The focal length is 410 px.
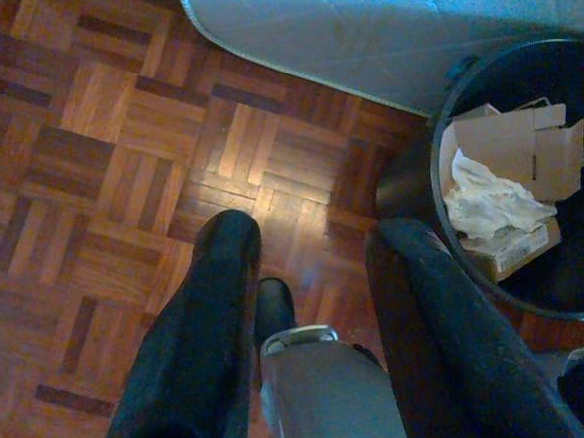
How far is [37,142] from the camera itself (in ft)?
2.042

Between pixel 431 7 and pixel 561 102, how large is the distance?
205 millimetres

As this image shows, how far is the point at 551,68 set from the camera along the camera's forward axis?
43.9cm

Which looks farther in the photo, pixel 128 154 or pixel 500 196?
pixel 128 154

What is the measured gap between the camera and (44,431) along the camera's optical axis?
23.10 inches

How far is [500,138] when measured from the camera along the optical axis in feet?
1.625

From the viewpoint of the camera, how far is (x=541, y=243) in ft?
1.662

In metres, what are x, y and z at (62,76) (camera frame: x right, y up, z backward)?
(-0.366, 0.226, -0.626)

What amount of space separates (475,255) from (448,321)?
0.481 meters

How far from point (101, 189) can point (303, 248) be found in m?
0.331

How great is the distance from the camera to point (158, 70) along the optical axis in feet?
2.100

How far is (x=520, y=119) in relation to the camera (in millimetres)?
484

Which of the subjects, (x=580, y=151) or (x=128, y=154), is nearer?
(x=580, y=151)

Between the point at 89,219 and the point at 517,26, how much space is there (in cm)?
61.9

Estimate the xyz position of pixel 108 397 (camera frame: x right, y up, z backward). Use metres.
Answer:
(-0.274, -0.268, -0.594)

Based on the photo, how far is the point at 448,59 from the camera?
0.488 metres

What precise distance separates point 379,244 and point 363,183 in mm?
579

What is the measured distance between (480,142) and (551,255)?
0.177 m

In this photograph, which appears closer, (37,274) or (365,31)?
(365,31)

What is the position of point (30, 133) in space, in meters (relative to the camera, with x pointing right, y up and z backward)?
(-0.415, 0.135, -0.623)

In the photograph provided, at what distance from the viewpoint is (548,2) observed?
14.70 inches
